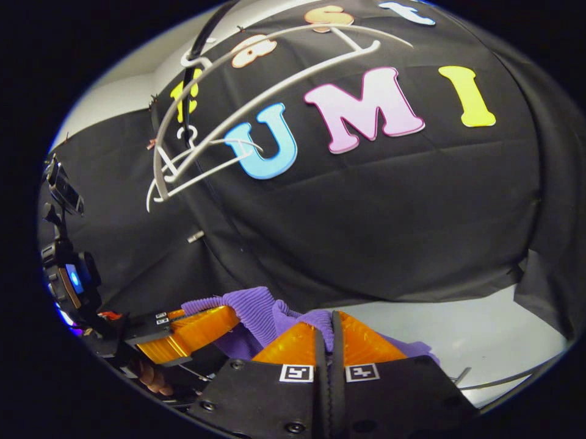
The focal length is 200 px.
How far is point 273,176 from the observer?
762mm

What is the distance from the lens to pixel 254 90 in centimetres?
61.7

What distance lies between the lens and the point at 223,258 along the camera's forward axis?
1.163m

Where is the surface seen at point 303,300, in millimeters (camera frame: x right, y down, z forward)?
(47, 584, 1140)

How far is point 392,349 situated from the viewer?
0.070 meters

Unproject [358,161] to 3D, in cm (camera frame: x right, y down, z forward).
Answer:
(21.3, -22.5, 60.1)

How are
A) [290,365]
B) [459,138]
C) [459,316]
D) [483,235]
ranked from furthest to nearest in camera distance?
1. [459,316]
2. [483,235]
3. [459,138]
4. [290,365]

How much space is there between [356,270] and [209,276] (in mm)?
1020

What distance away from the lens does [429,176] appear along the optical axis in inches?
20.48

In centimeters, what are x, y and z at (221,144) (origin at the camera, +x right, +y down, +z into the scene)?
(-33.5, -38.1, 78.5)

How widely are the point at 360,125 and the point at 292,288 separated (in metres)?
1.018

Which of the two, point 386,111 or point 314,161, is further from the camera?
point 314,161

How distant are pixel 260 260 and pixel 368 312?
2.579ft

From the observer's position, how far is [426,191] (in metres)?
0.550

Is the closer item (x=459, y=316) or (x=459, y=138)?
(x=459, y=138)

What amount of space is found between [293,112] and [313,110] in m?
0.073

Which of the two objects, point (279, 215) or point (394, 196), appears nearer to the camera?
point (394, 196)

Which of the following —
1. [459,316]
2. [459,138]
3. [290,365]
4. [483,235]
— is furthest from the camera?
[459,316]

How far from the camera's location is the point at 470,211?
50.2cm

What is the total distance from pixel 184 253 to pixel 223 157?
75.9 centimetres

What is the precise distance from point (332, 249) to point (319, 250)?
0.061m

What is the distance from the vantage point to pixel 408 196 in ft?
1.930

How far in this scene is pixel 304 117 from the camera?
0.600 metres
